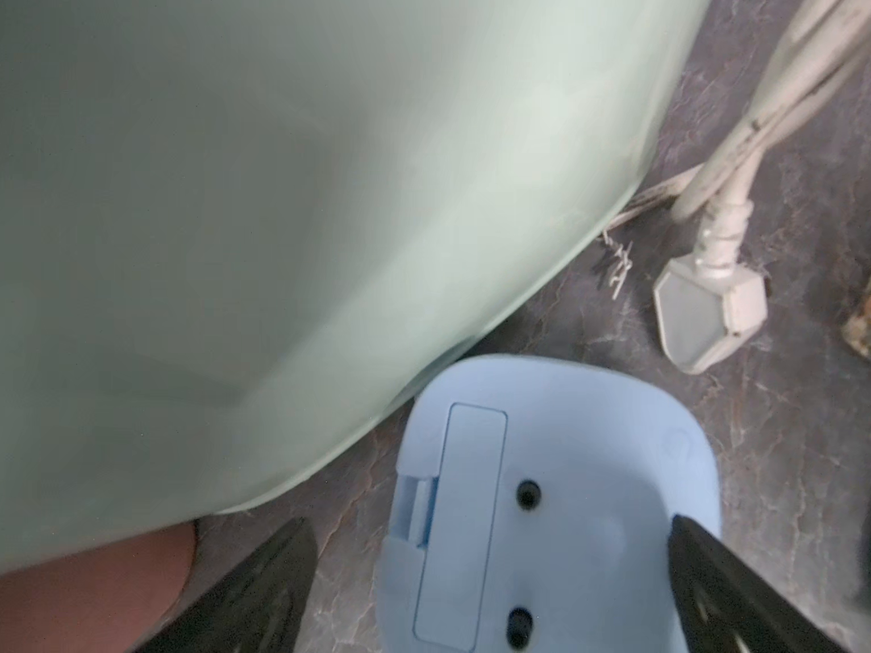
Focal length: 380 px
| the pale blue alarm clock at (547,502) horizontal side vs hand | right |
| the pale blue alarm clock at (547,502) z-depth (m) | 0.10 |
